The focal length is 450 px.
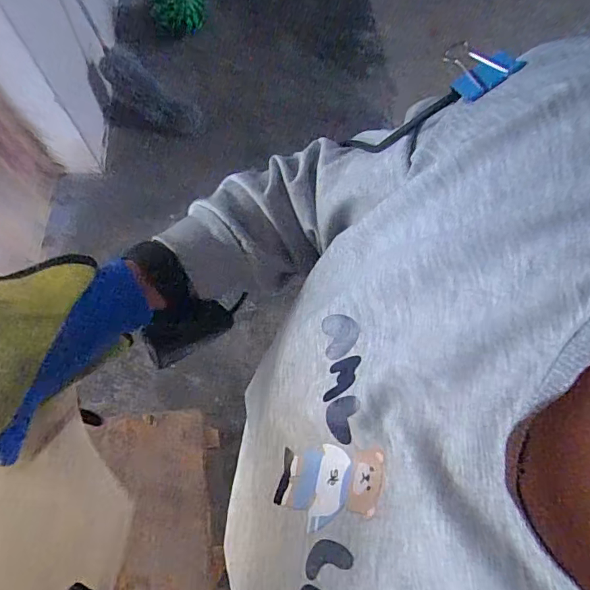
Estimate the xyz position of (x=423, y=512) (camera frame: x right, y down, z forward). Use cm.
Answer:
(5.1, 8.6, 17.8)

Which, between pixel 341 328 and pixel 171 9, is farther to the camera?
pixel 171 9

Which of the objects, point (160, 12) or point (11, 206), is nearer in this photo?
point (11, 206)

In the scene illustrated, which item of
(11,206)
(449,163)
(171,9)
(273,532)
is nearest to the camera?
(449,163)

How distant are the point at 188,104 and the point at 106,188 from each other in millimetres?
392

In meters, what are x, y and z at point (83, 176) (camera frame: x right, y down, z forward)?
(-0.677, -0.379, 1.436)

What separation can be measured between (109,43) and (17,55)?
12.64 inches

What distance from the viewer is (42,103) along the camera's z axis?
4.009 feet

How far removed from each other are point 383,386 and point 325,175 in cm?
17.2

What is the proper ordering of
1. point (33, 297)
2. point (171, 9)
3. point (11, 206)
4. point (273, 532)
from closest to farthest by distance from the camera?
point (273, 532) → point (33, 297) → point (11, 206) → point (171, 9)

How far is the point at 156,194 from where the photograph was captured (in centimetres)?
154.7

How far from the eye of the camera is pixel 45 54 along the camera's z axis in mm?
1169

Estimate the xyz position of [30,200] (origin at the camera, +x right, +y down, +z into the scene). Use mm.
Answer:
(-779, -277, 1320)

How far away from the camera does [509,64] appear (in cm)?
23.8

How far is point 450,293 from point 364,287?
49 mm

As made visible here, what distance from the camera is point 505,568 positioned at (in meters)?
0.15

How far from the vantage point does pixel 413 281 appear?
0.744 ft

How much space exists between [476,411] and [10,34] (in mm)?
1304

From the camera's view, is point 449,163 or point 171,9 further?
point 171,9

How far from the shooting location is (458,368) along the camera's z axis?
19.4 centimetres

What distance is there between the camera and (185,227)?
0.35 meters

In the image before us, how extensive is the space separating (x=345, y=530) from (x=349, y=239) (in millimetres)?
168

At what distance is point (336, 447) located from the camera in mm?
241
